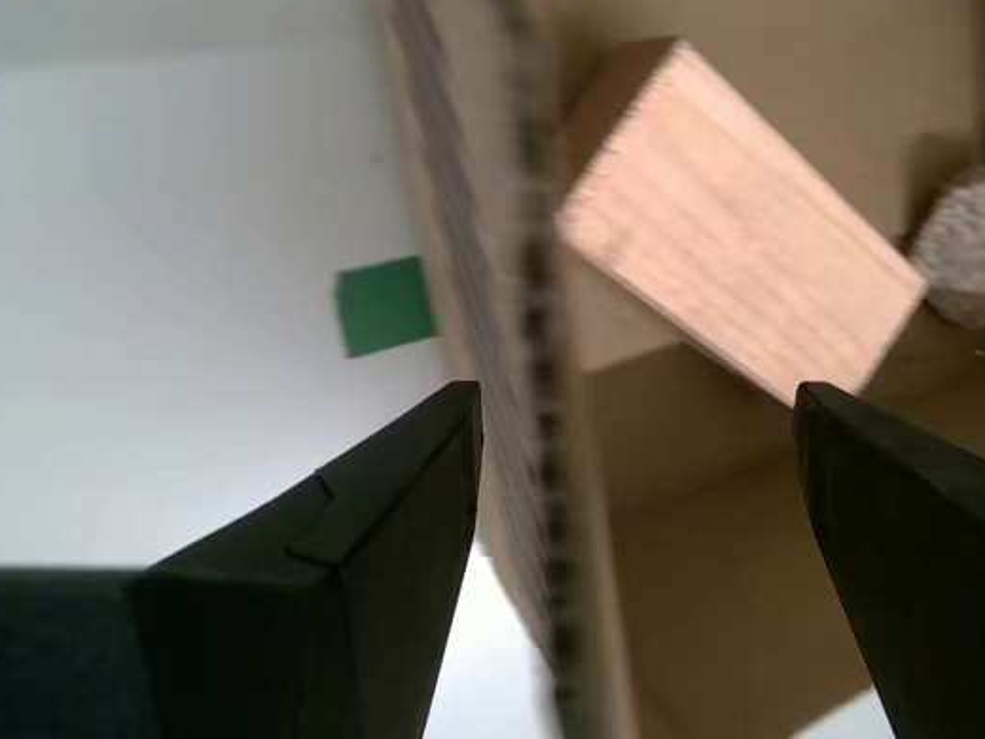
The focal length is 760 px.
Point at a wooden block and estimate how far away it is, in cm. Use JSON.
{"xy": [696, 207], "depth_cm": 21.2}
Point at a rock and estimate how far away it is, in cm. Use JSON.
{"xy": [974, 241], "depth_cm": 28.7}
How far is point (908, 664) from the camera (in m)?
0.08
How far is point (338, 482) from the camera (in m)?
0.07
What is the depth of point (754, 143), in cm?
21.5
